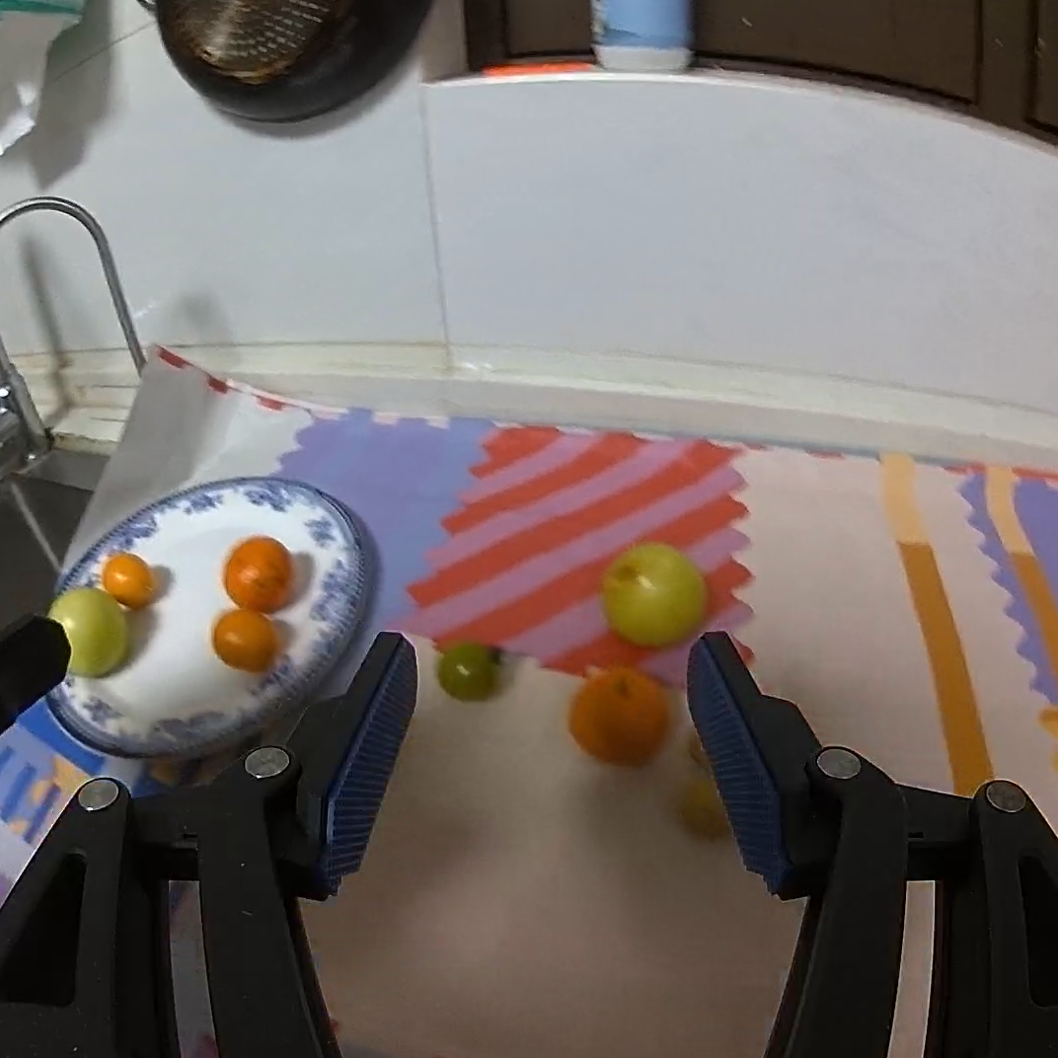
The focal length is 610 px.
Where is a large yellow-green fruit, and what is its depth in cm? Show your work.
Pixel: (655, 592)
Edges: (601, 596), (708, 596)
Span in pixels = 708 - 601 = 107 px
Physical span ≈ 4.9 cm
Depth = focal length · physical span / span in pixels = 610 · 4.9 / 107 = 27.9 cm
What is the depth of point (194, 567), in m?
0.333
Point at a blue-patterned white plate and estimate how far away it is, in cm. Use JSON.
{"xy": [334, 583], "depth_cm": 31.3}
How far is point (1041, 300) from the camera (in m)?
0.298
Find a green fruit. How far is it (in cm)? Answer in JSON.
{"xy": [91, 631], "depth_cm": 24.7}
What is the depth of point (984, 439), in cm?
35.4
